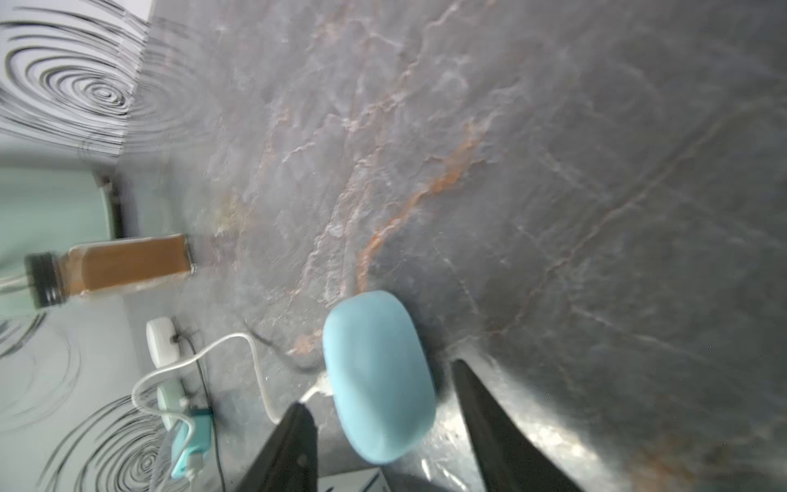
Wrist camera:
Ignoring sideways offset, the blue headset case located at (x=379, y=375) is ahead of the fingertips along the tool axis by 1.5 cm.
